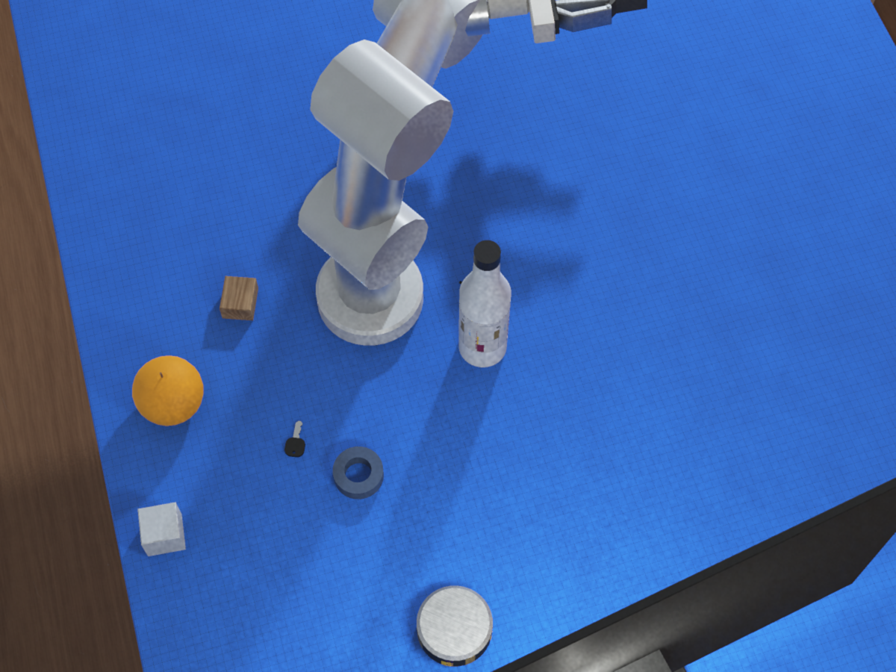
(1) Report the point-to-point distance between the key at 295,443 and the point at 371,341.
[A] 1.7 ft
[B] 0.3 ft
[C] 0.9 ft
[D] 0.5 ft
Solution: [D]
(2) Tell me the distance between the bottle at 484,308 and the cube at 161,529.
[A] 1.5 ft
[B] 2.1 ft
Solution: [A]
(3) I need to know if the block at 239,298 is closer than 8.4 ft to the camera.
[A] Yes
[B] No
Solution: [A]
(4) what is distance of the key at 295,443 to the camera
[A] 12.3 ft
[B] 5.6 ft
Solution: [B]
(5) Is the gap between the camera and the point at 689,598 smaller than 2 ft?
[A] No
[B] Yes
Solution: [A]
